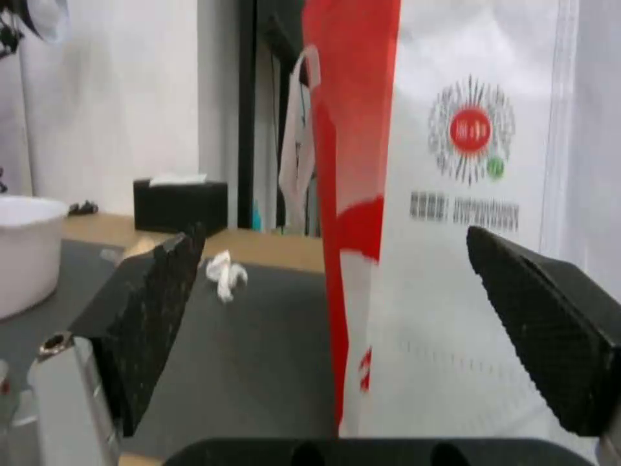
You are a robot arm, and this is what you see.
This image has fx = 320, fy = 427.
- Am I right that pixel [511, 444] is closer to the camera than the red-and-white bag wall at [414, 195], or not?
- yes
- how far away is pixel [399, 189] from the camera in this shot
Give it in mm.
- 198 mm
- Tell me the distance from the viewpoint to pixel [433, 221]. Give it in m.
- 0.191 m
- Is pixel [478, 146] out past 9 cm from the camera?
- yes
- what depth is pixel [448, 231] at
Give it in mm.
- 188 mm
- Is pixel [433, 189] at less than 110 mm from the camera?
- no
